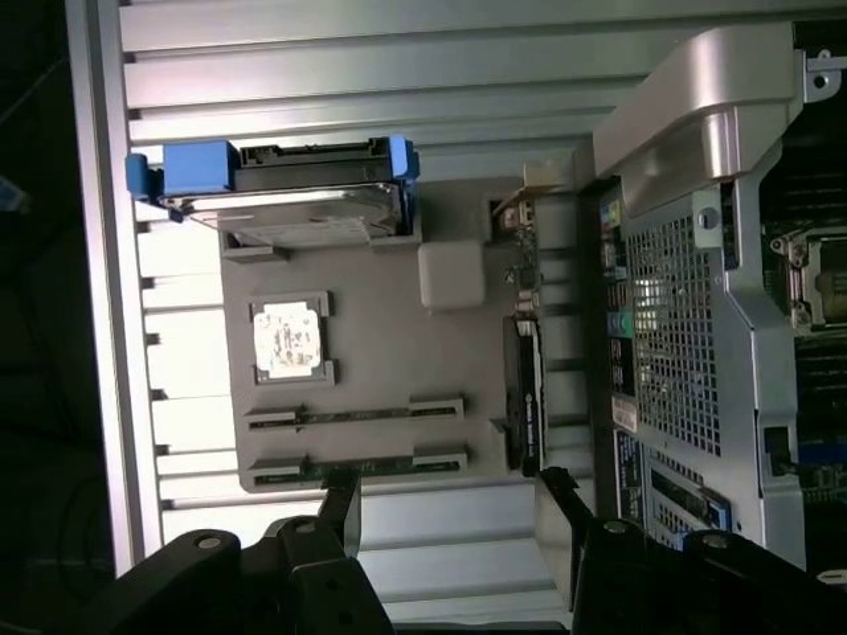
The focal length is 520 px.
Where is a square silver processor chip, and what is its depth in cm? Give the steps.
Location: (286, 327)
Edges: (284, 303), (290, 377)
Span in pixels = √((290 - 284)² + (377 - 303)²) = 74 px
True span ≈ 4.9 cm
Depth = focal length × true span / span in pixels = 520 × 4.9 / 74 = 34.4 cm
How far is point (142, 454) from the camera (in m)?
0.367
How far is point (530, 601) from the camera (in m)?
0.372
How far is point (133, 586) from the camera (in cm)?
8.2
